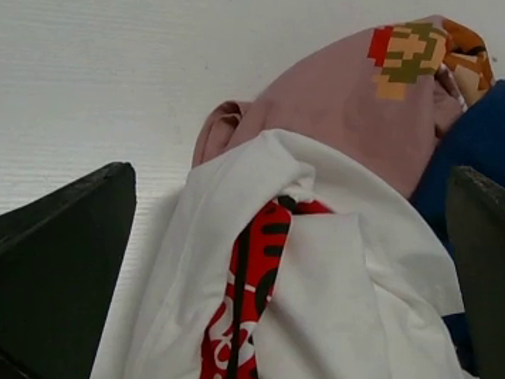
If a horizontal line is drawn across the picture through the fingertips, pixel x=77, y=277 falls below it.
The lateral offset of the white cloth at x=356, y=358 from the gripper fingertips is 1.2 inches to the right.
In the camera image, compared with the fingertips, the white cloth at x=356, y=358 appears lower.
